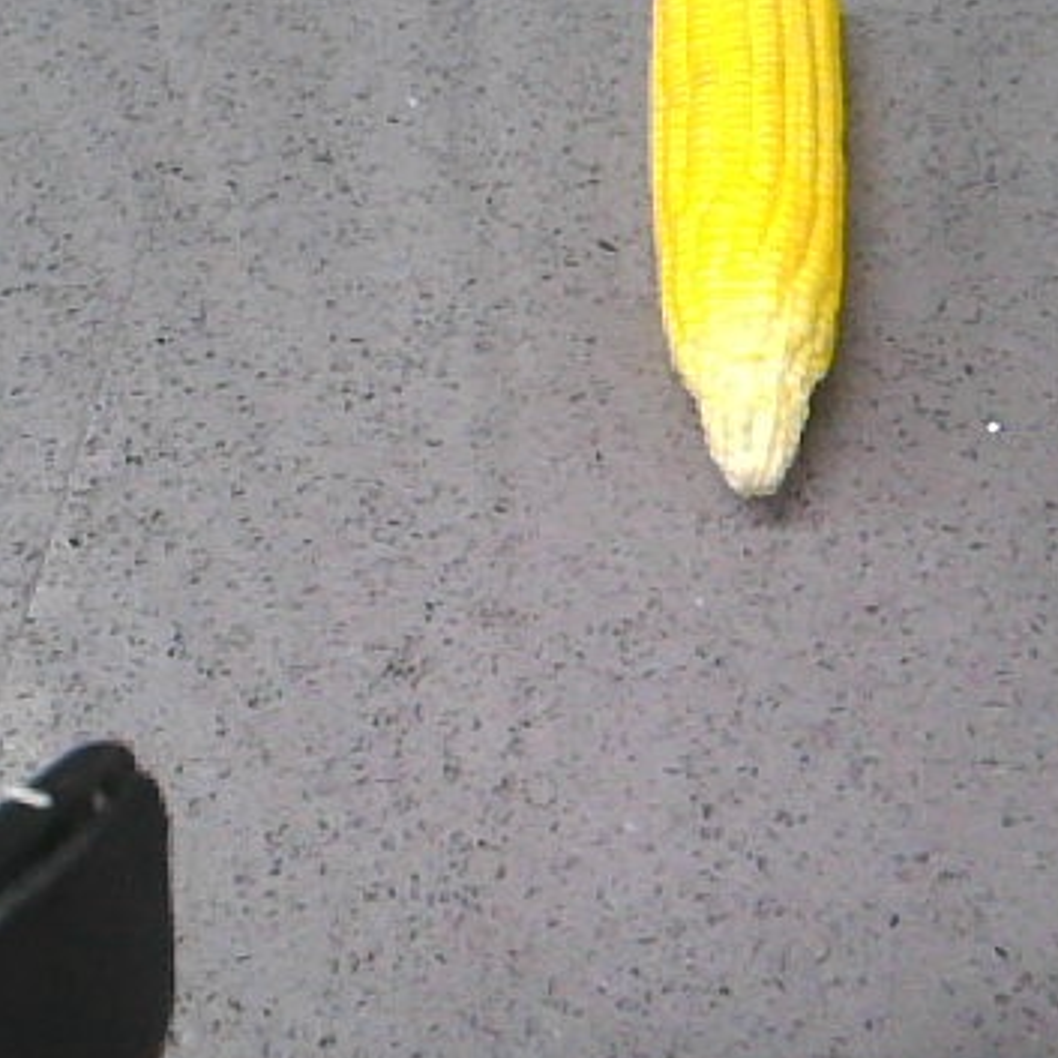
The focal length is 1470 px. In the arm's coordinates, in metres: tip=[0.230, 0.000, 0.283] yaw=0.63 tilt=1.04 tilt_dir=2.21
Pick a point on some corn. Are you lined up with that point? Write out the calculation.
Corn: pixel (747, 169)
Where the gripper would land if lowered straight down: below the image
Error right in the image ≈ 0.026 m
Error up in the image ≈ 0.217 m
Image right, in the arm's axes = (cos(yaw), sin(yaw)) = (cos(0.63), sin(0.63)) = (0.808, 0.589)
Image up, in the arm's axes = (-sin(yaw), cos(yaw)) = (-0.589, 0.808)
Move = error right · image right + error up · image up = 0.026 · (0.808, 0.589) + 0.217 · (-0.589, 0.808) = (-0.107, 0.191) m
Goal = tip + move = (0.230, 0.000) + (-0.107, 0.191) = (0.123, 0.191) m
Length of the move = √((-0.107)² + 0.191²) = 0.219 m
Lined up (within 0.02 m)? 0.219 ≥ 0.02, so no
